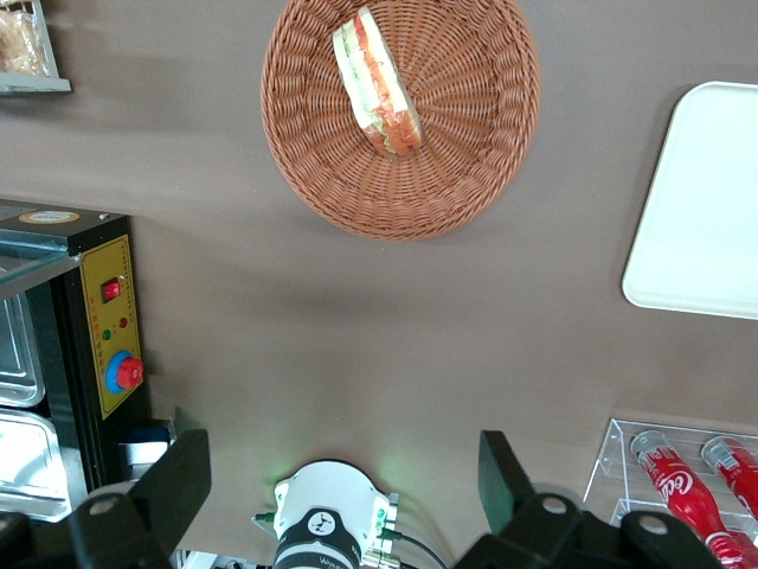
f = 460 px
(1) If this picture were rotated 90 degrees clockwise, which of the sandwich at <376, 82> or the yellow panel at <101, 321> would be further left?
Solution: The yellow panel
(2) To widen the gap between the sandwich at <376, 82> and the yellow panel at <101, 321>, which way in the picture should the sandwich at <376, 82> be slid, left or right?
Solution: Right
